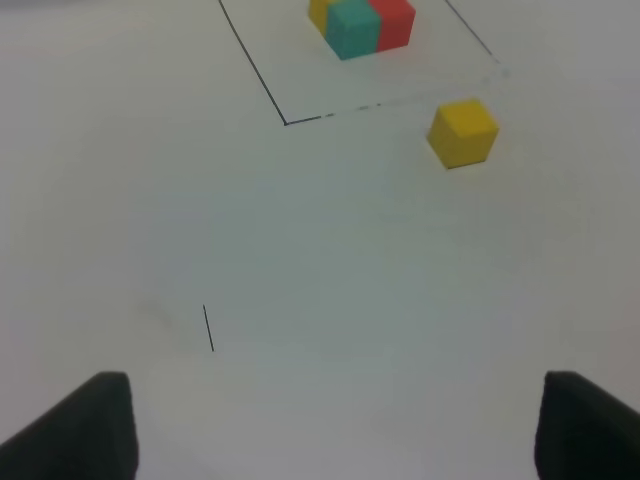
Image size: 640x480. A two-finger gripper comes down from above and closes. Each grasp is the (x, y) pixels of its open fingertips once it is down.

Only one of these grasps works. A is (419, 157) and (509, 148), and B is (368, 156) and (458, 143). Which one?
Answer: A

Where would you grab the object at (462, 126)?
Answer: [[419, 152], [498, 137]]

